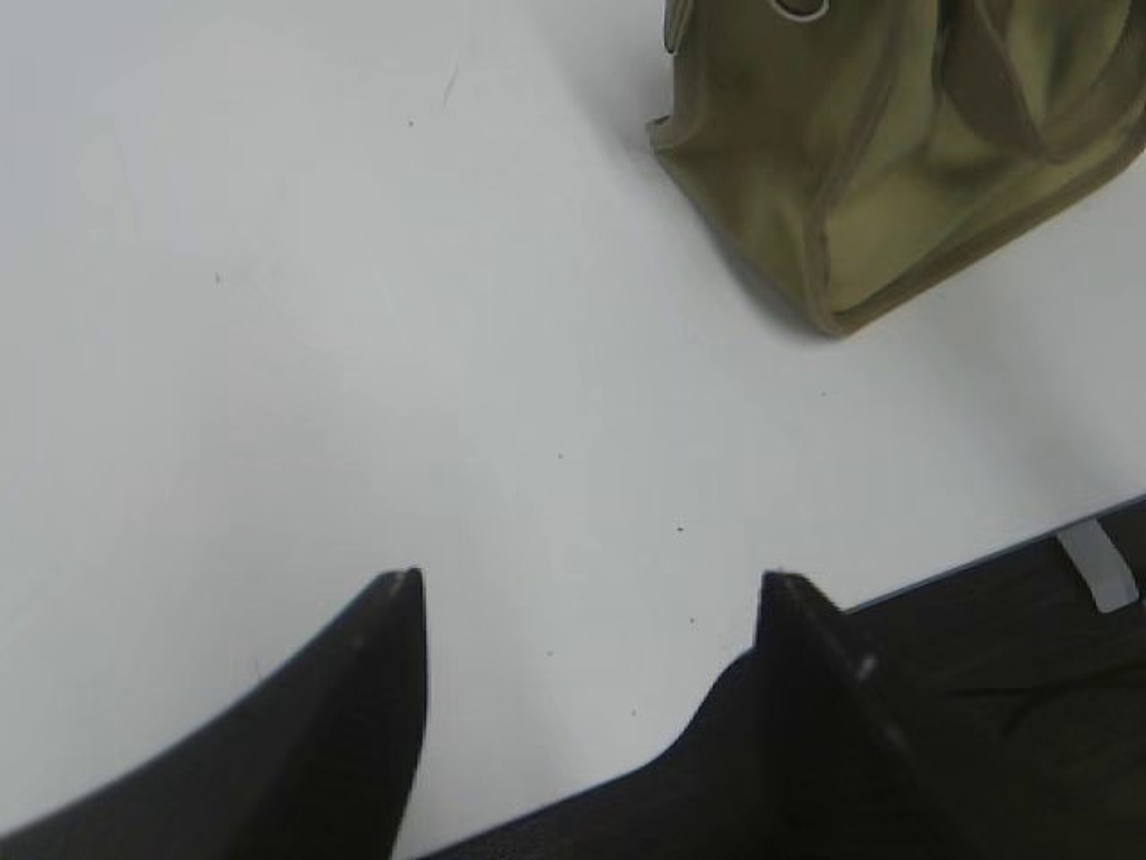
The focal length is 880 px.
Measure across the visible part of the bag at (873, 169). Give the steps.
True span ≈ 22.8 cm
Endpoints: (665, 169), (1123, 169)
Span in pixels = 1123 − 665 = 458 px
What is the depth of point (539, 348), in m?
0.400
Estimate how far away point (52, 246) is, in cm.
41.6
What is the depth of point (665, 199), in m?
0.447
